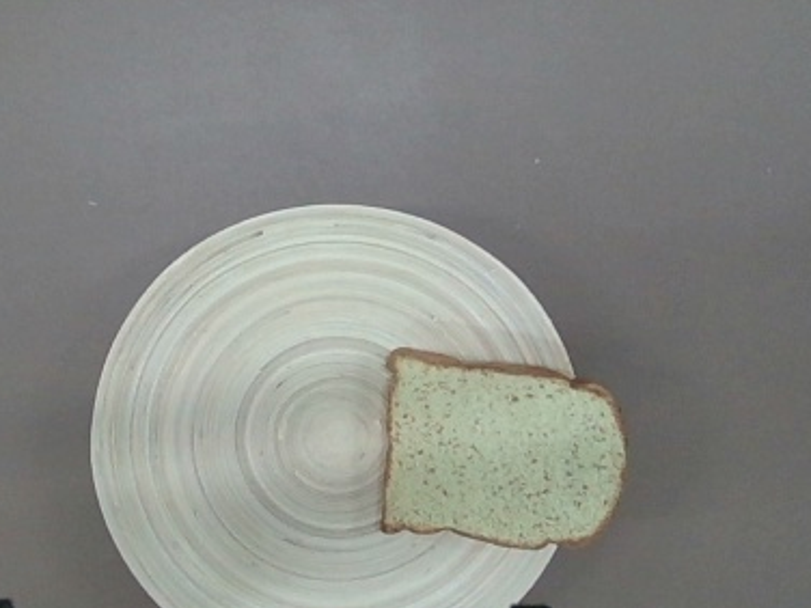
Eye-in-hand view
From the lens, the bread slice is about 49.9 centimetres away.
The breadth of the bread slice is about 14.0 centimetres.
